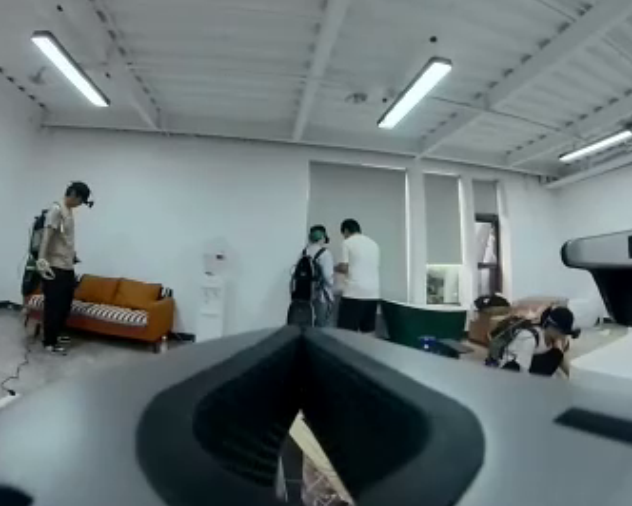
> What's the camera depth reading for point <84, 130>?
3.12 meters
> the camera and the orange sofa located at <118, 305> more than 7 meters apart? Write 1 for yes and 0 for no.
0
